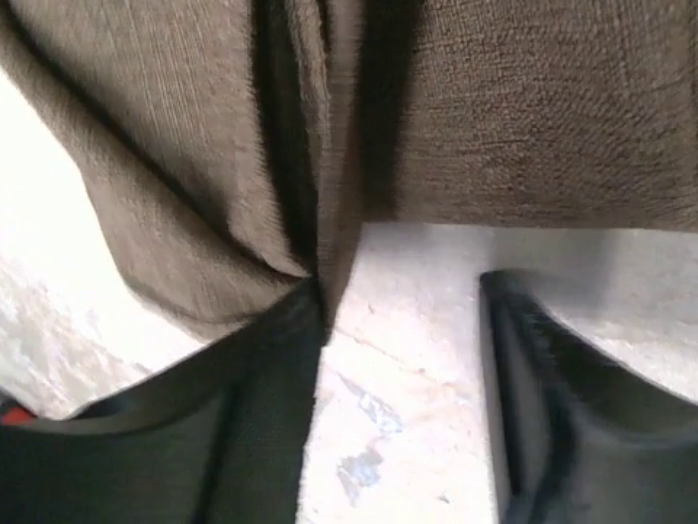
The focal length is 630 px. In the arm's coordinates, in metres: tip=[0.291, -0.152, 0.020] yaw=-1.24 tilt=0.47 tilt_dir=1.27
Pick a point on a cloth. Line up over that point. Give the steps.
Cloth: at (338, 28)
Where the gripper would land: (428, 260)
Error right in the image: about -0.010 m
Error up in the image: about 0.065 m
Image right, in the arm's axes = (cos(yaw), sin(yaw)) = (cos(-1.24), sin(-1.24)) = (0.325, -0.946)
Image up, in the arm's axes = (-sin(yaw), cos(yaw)) = (0.946, 0.325)
Move = error right * image right + error up * image up = -0.010 * (0.325, -0.946) + 0.065 * (0.946, 0.325) = (0.058, 0.031) m
Goal = tip + move = (0.291, -0.152) + (0.058, 0.031) = (0.349, -0.121) m
Length of the move = sqrt(0.058^2 + 0.031^2) = 0.066 m
Lined up before the move (within 0.02 m)? 0.066 >= 0.02, so no
